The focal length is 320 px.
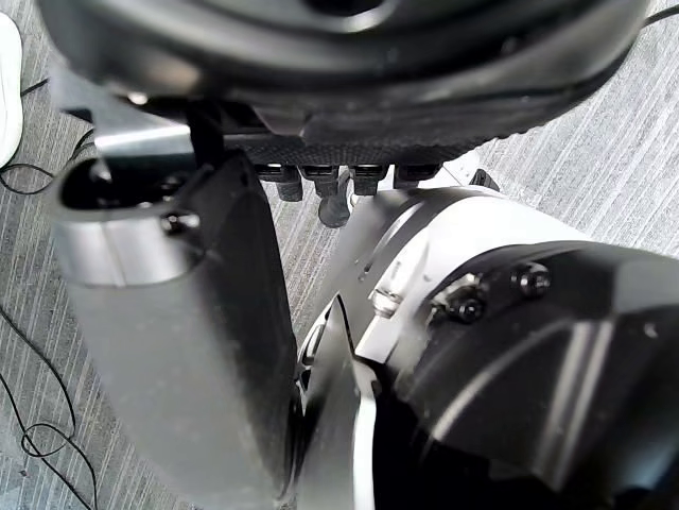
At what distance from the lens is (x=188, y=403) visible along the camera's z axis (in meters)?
0.059

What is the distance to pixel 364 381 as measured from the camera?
8.0 centimetres

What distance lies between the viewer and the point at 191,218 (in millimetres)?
46

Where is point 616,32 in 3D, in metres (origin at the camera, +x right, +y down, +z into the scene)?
(0.039, -0.033, 0.045)

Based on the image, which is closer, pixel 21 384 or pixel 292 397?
pixel 292 397

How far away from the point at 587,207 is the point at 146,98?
2.262 feet

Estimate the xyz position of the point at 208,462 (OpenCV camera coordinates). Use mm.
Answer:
(-29, 42, 66)

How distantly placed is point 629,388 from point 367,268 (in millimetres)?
83

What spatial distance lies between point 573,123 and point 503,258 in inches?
23.42

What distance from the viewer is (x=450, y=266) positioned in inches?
4.29

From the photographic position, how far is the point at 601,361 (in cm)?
6.9

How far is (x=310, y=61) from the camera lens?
43mm

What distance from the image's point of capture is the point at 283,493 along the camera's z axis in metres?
0.079

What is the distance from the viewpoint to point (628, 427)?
62mm

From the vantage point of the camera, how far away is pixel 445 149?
0.088 metres

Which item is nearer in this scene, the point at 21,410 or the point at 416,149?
the point at 416,149

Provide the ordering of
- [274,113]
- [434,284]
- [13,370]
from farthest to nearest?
[13,370], [434,284], [274,113]

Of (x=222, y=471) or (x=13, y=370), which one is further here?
(x=13, y=370)

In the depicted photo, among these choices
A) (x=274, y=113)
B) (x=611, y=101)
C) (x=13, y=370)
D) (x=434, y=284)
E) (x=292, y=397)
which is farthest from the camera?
(x=13, y=370)

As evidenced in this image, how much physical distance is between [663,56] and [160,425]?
0.794 meters

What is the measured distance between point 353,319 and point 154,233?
7.3cm

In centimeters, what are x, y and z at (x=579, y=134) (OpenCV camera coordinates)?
(39.3, -21.1, 54.0)

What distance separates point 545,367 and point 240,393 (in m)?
0.067
